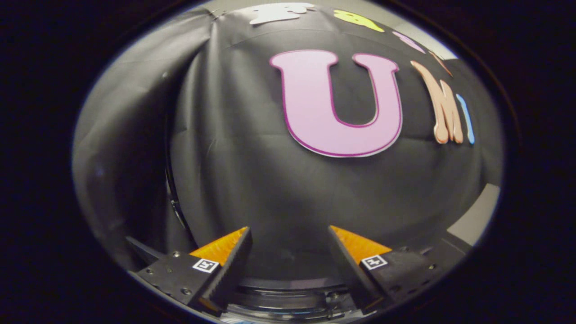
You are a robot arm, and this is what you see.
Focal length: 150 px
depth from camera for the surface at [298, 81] 9.7 in or so.
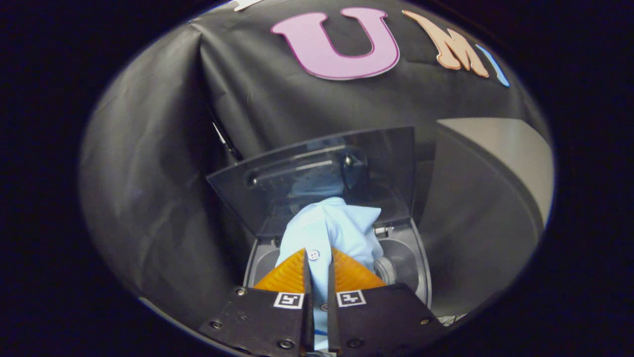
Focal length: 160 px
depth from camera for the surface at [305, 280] 3.5 in or so.
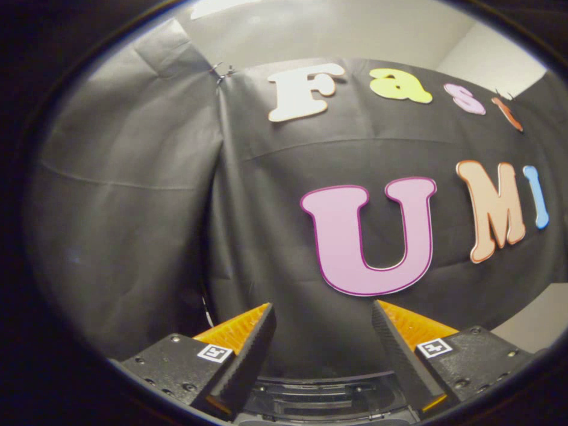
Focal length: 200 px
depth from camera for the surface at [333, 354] 14.2 in or so.
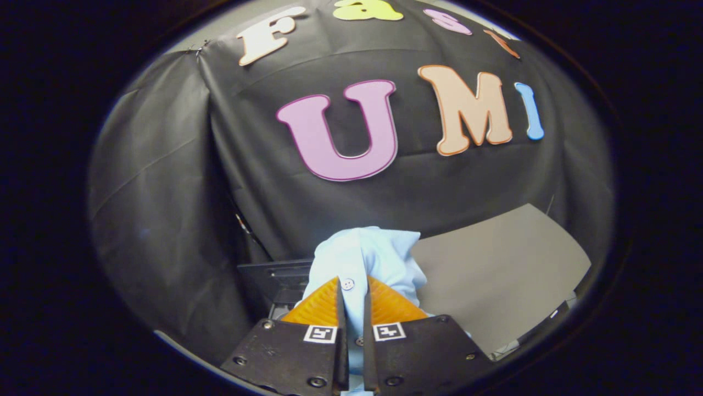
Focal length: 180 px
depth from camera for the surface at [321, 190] 20.4 in or so.
